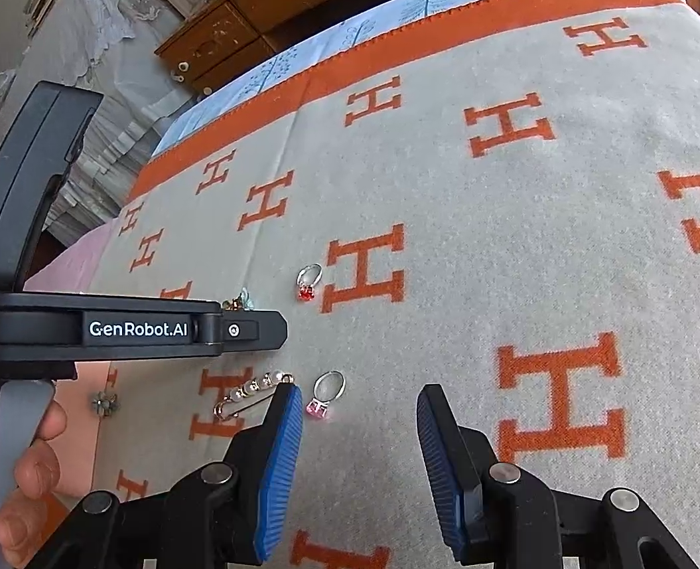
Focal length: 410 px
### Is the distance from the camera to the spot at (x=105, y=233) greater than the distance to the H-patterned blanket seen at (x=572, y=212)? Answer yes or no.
yes

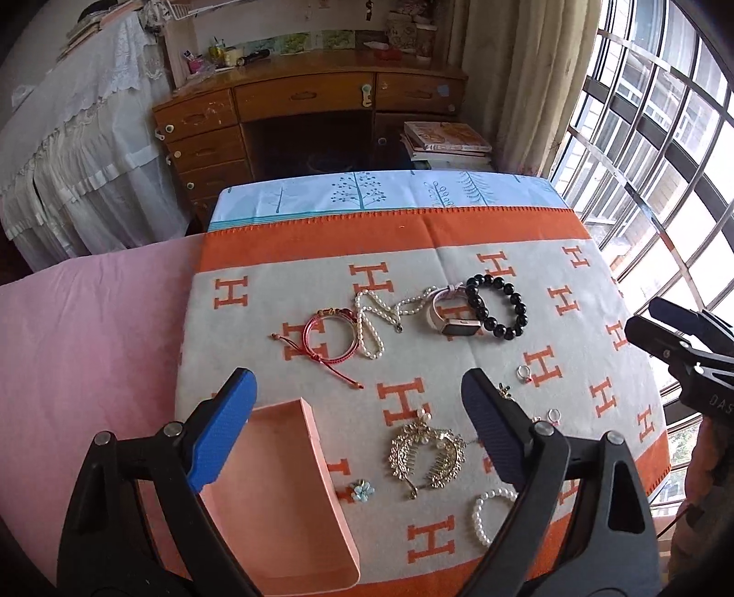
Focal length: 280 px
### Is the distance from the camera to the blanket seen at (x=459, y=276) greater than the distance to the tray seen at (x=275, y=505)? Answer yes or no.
yes

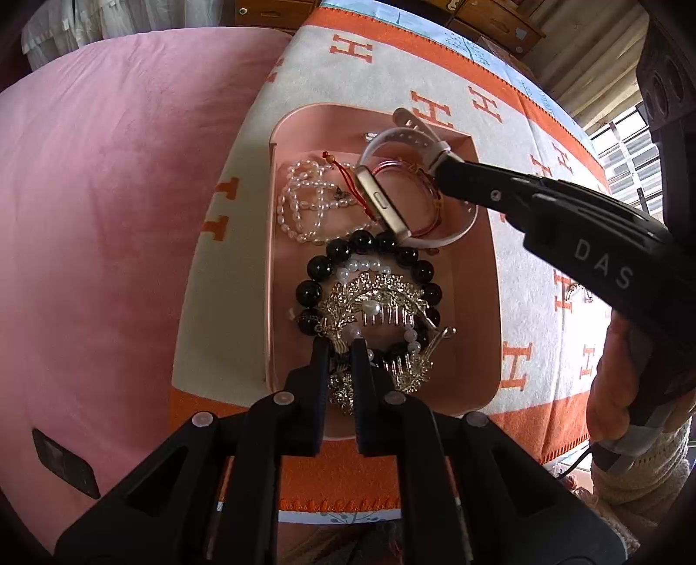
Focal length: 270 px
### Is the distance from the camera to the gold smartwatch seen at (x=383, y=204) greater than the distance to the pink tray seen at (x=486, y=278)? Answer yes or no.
no

